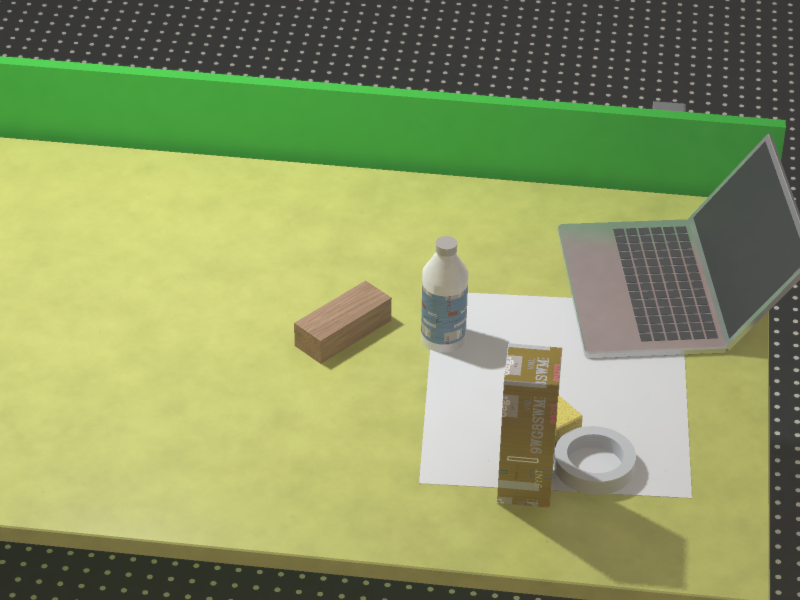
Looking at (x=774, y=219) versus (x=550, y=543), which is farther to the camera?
(x=774, y=219)

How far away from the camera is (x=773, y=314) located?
4.40 m

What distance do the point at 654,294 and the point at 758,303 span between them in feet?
0.58

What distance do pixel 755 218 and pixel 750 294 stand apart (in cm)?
13.3

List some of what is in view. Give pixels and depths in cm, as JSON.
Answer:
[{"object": "bottle", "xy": [444, 298], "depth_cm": 315.5}, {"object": "laptop", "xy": [687, 268], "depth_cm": 335.4}]

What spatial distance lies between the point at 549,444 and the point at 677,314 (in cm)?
45.2

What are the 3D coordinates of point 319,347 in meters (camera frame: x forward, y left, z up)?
(3.178, 0.113, -0.067)

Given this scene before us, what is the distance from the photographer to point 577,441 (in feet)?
10.02

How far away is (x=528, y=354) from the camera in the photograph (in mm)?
2887

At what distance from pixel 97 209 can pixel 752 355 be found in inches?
40.11

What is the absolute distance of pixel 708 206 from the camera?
3415 mm

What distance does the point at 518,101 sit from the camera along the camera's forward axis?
3477 millimetres

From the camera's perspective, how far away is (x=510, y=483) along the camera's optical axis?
2957mm

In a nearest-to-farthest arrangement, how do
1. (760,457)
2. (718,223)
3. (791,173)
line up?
(760,457) → (718,223) → (791,173)

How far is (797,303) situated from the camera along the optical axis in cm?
443.2

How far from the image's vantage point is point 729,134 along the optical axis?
345.3 cm

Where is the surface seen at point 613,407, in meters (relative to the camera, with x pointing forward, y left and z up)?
(3.132, -0.295, -0.149)

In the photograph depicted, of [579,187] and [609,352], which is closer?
[609,352]
